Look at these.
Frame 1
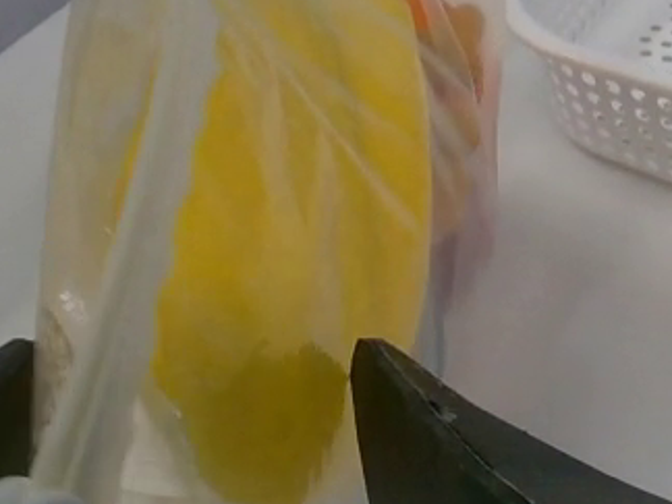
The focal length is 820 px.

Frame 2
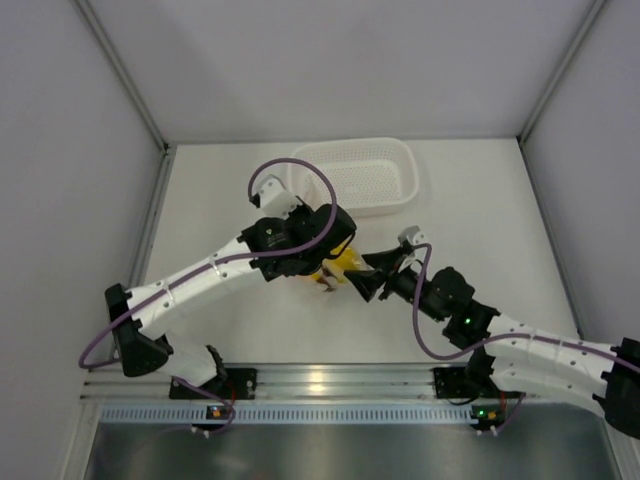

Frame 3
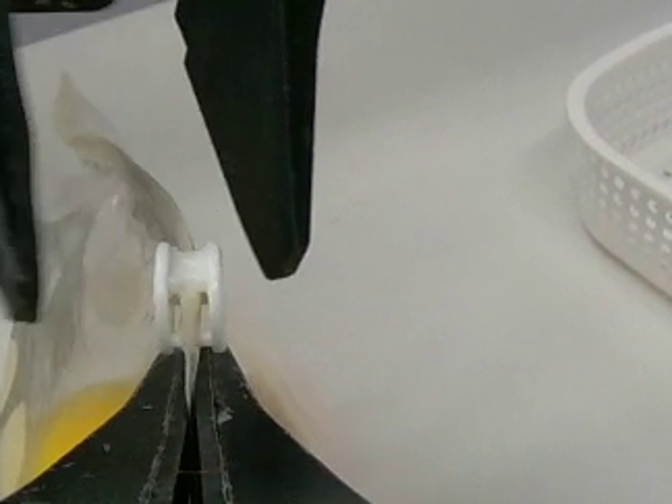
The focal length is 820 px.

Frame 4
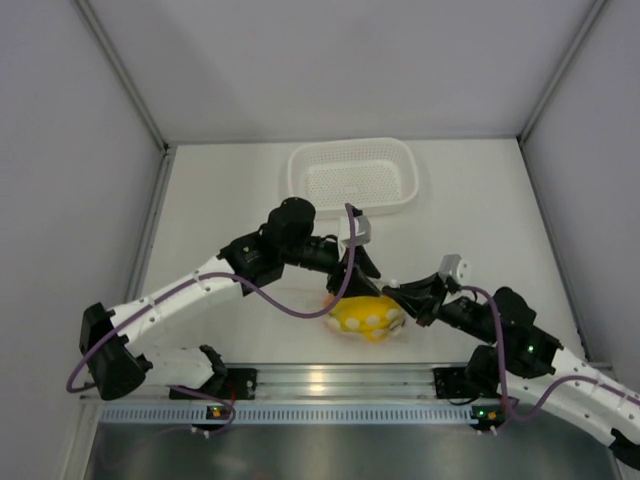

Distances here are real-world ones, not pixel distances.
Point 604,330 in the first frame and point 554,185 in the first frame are 89 millimeters apart.
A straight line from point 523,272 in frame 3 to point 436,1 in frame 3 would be 345 millimeters long.
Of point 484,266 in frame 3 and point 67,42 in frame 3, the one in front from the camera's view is point 484,266 in frame 3.
